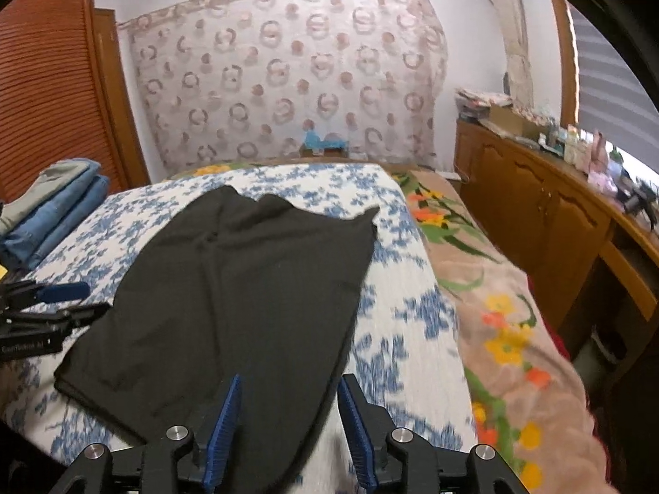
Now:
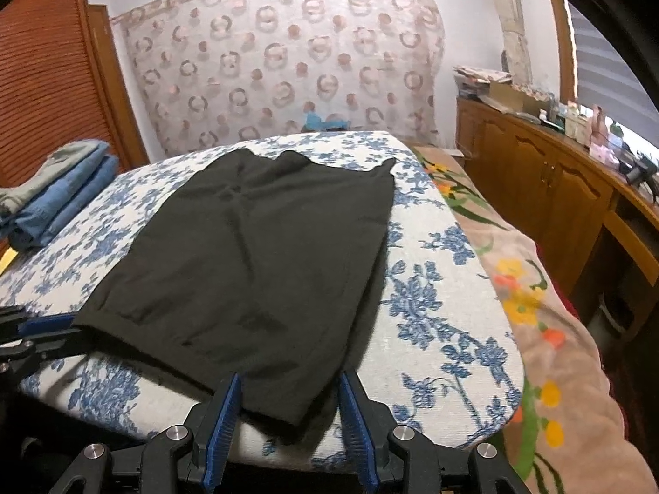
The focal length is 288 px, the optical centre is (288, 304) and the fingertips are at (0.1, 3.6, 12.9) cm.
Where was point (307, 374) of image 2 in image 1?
[269, 458]
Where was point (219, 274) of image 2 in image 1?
[190, 339]
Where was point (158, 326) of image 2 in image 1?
[132, 392]
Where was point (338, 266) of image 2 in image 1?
[307, 340]
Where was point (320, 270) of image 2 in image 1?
[290, 342]
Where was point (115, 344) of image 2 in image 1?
[91, 401]
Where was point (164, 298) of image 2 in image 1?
[139, 363]
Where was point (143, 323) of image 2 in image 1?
[118, 390]
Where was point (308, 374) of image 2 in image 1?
[270, 458]
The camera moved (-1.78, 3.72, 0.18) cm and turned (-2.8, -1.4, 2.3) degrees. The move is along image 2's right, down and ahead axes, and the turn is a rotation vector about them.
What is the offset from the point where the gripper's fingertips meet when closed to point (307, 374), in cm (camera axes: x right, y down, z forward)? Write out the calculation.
In image 1: (269, 458)
Lens distortion: too large to triangulate
Depth ≈ 12.1 cm
Right of the camera = (x − centre x) × depth / focal length = (307 − 288) × 12.1 / 288 = 0.8 cm
Down from the camera = (y − centre y) × depth / focal length = (374 − 304) × 12.1 / 288 = 2.9 cm
Offset = (right, down, depth) − fingertips = (0.8, 2.9, 12.1) − (0.1, 3.6, 12.9) = (0.7, -0.7, -0.8) cm
Would closing now pinch that exact spot? yes
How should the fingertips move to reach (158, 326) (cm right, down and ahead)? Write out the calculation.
In image 1: (132, 392)
Lens distortion: too large to triangulate
Depth ≈ 15.5 cm
Right of the camera ≈ -7.5 cm
Down from the camera ≈ 1.3 cm
Offset = (right, down, depth) − fingertips = (-7.5, 1.3, 15.5) − (0.1, 3.6, 12.9) = (-7.6, -2.3, 2.6) cm
Would closing now pinch that exact spot? no
